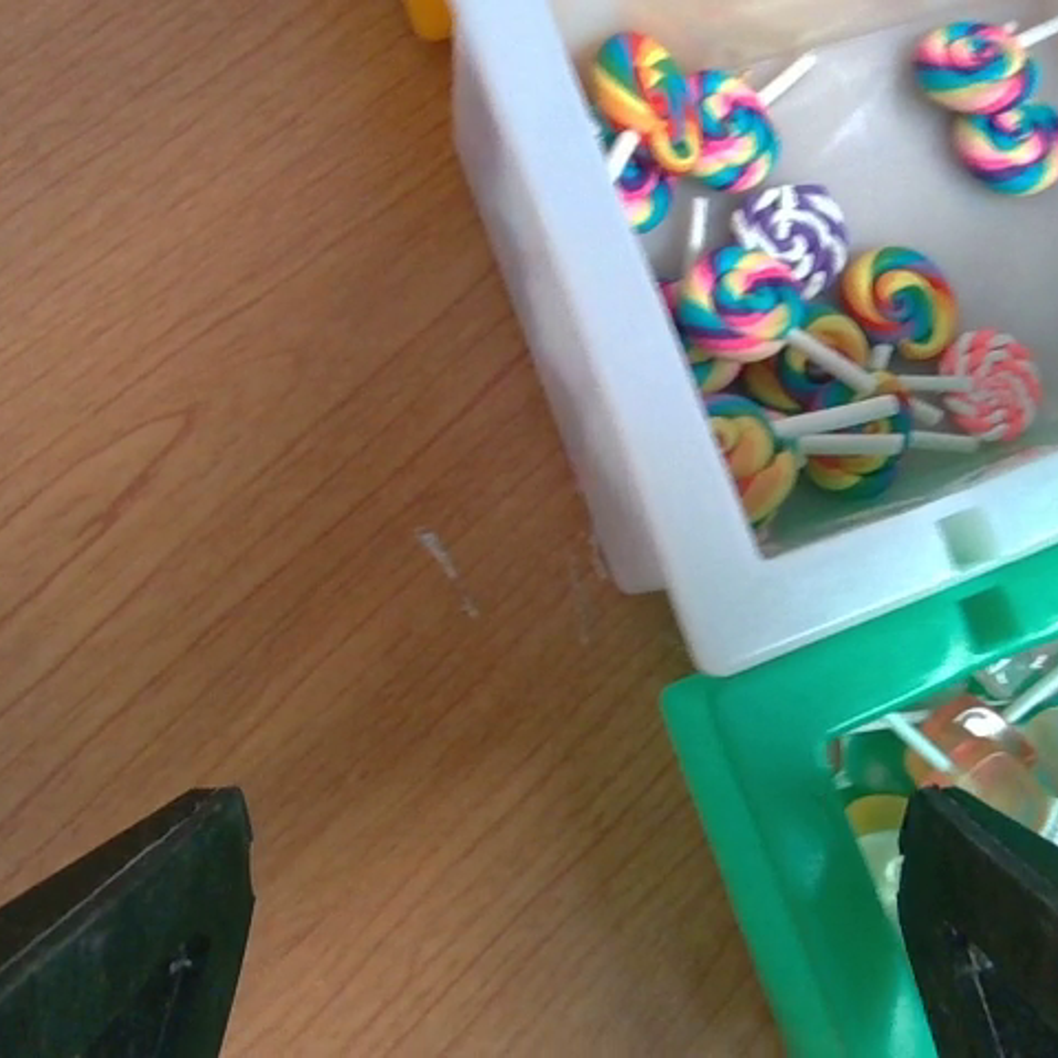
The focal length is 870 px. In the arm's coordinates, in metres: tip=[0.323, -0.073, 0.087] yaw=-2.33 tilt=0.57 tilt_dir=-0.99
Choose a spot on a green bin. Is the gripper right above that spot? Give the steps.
Green bin: at (757, 818)
Going straight down, the gripper lands at: (520, 755)
Error right in the image ≈ 0.021 m
Error up in the image ≈ 0.002 m
Image right, in the arm's axes = (cos(yaw), sin(yaw)) = (cos(-2.33), sin(-2.33)) = (-0.688, -0.725)
Image up, in the arm's axes = (-sin(yaw), cos(yaw)) = (0.725, -0.688)
Move = error right * image right + error up * image up = 0.021 * (-0.688, -0.725) + 0.002 * (0.725, -0.688) = (-0.013, -0.017) m
Target = tip + move = (0.323, -0.073) + (-0.013, -0.017) = (0.310, -0.090) m
Length of the move = sqrt((-0.013)^2 + (-0.017)^2) = 0.021 m
Lined up (within 0.02 m)? 0.021 >= 0.02, so no
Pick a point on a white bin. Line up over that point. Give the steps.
White bin: at (560, 289)
Going straight down, the gripper lands at: (520, 755)
Error right in the image ≈ -0.003 m
Error up in the image ≈ 0.062 m
Image right, in the arm's axes = (cos(yaw), sin(yaw)) = (cos(-2.33), sin(-2.33)) = (-0.688, -0.725)
Image up, in the arm's axes = (-sin(yaw), cos(yaw)) = (0.725, -0.688)
Move = error right * image right + error up * image up = -0.003 * (-0.688, -0.725) + 0.062 * (0.725, -0.688) = (0.047, -0.040) m
Target = tip + move = (0.323, -0.073) + (0.047, -0.040) = (0.370, -0.113) m
Length of the move = sqrt(0.047^2 + (-0.040)^2) = 0.062 m
Already lined up (within 0.02 m)? 0.062 >= 0.02, so no
